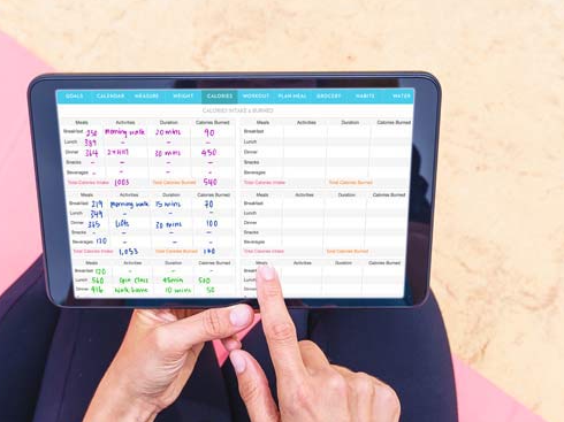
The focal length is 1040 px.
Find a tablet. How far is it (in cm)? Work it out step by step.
Pixel: (235, 186)
Opposite edges: (39, 186), (434, 186)
Apparent size = 434 - 39 = 395 px
Physical size ~ 22.6 cm
Distance = focal length * physical size / apparent size = 1040 * 22.6 / 395 = 59.5 cm
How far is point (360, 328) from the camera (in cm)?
68.5
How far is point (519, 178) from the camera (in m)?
0.873
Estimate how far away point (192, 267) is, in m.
0.614
